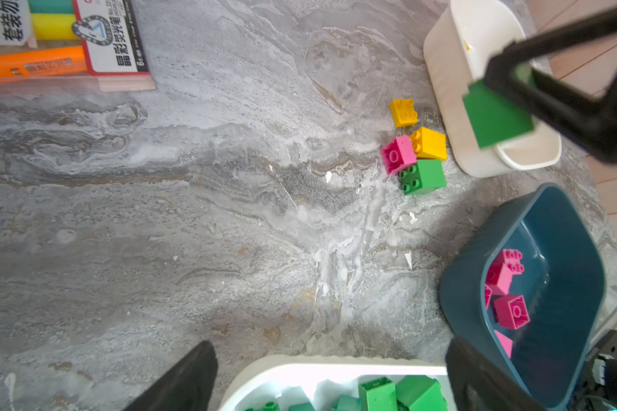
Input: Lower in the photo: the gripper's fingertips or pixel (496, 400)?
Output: Pixel (496, 400) is lower in the photo.
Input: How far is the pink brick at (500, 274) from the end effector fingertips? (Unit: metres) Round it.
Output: I estimate 0.28 m.
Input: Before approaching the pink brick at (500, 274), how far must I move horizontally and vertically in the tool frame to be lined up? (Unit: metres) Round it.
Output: In the gripper frame, pointing the fingers straight at the pink brick at (500, 274) calls for a shift of 0.21 m right and 0.10 m down.
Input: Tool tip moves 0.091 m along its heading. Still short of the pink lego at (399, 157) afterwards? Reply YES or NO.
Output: YES.
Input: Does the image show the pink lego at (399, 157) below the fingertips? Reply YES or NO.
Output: NO.
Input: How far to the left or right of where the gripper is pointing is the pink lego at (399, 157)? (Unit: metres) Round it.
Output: Roughly 0.08 m right for the pink lego at (399, 157).
